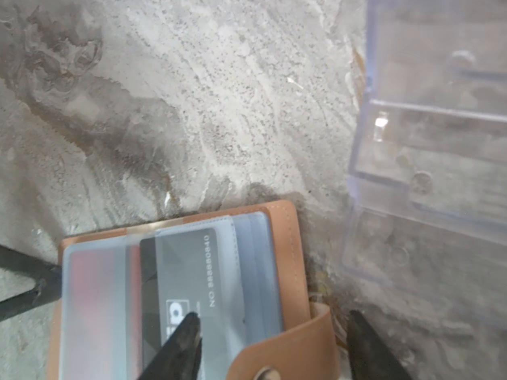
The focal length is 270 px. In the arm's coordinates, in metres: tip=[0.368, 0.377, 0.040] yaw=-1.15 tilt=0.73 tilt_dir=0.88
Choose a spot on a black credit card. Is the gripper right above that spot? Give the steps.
Black credit card: at (179, 269)
Where the gripper would land: (276, 328)
Gap right in the image ≈ -0.055 m
Gap up in the image ≈ 0.014 m
Image right, in the arm's axes = (cos(yaw), sin(yaw)) = (cos(-1.15), sin(-1.15)) = (0.408, -0.913)
Image up, in the arm's axes = (-sin(yaw), cos(yaw)) = (0.913, 0.408)
Move = gap right × image right + gap up × image up = -0.055 × (0.408, -0.913) + 0.014 × (0.913, 0.408) = (-0.010, 0.056) m
New position = tip + move = (0.368, 0.377) + (-0.010, 0.056) = (0.358, 0.433) m
Length of the move = √((-0.010)² + 0.056²) = 0.057 m
Lined up (within 0.02 m)? 0.057 ≥ 0.02, so no
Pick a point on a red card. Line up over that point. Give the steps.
Red card: at (95, 303)
Where the gripper would land: (276, 328)
Gap right in the image ≈ -0.113 m
Gap up in the image ≈ -0.008 m, after correcting for the viewing angle (in raw pixels, the point is above the landing spot)
Image right, in the arm's axes = (cos(yaw), sin(yaw)) = (cos(-1.15), sin(-1.15)) = (0.408, -0.913)
Image up, in the arm's axes = (-sin(yaw), cos(yaw)) = (0.913, 0.408)
Move = gap right × image right + gap up × image up = -0.113 × (0.408, -0.913) + (-0.008) × (0.913, 0.408) = (-0.053, 0.100) m
New position = tip + move = (0.368, 0.377) + (-0.053, 0.100) = (0.315, 0.477) m
Length of the move = √((-0.053)² + 0.100²) = 0.113 m
Lined up before the move (within 0.02 m)? 0.113 ≥ 0.02, so no
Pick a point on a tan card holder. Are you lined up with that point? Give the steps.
Tan card holder: at (287, 254)
Where the gripper would land: (276, 328)
Gap right in the image ≈ -0.003 m
Gap up in the image ≈ 0.021 m
Image right, in the arm's axes = (cos(yaw), sin(yaw)) = (cos(-1.15), sin(-1.15)) = (0.408, -0.913)
Image up, in the arm's axes = (-sin(yaw), cos(yaw)) = (0.913, 0.408)
Move = gap right × image right + gap up × image up = -0.003 × (0.408, -0.913) + 0.021 × (0.913, 0.408) = (0.018, 0.011) m
New position = tip + move = (0.368, 0.377) + (0.018, 0.011) = (0.386, 0.388) m
Length of the move = √(0.018² + 0.011²) = 0.021 m
Lined up (within 0.02 m)? 0.021 ≥ 0.02, so no
